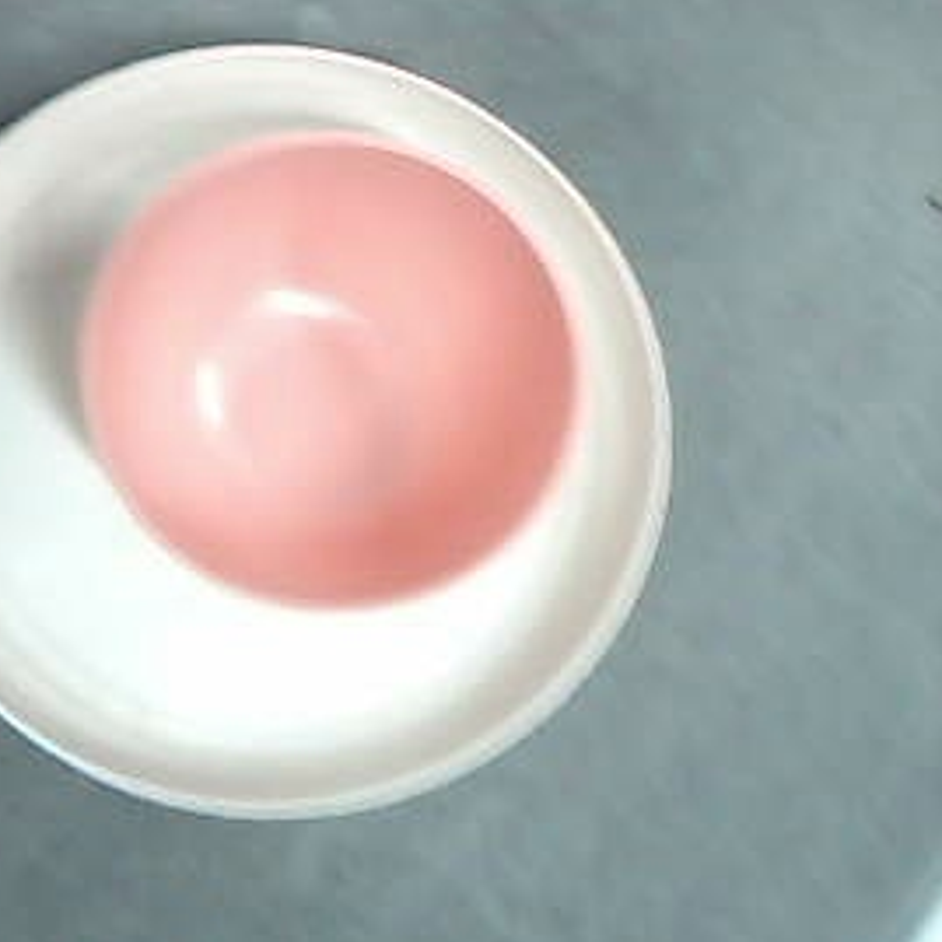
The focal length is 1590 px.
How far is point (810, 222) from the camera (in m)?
0.489
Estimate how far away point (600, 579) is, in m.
0.432
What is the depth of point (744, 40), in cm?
49.6
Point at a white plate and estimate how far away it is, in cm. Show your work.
Location: (197, 695)
Edge pixels: (266, 47), (266, 814)
Size in pixels = 814 - 47 = 767 px
Actual size ≈ 20.5 cm
Depth = focal length * actual size / size in pixels = 1590 * 20.5 / 767 = 42.5 cm
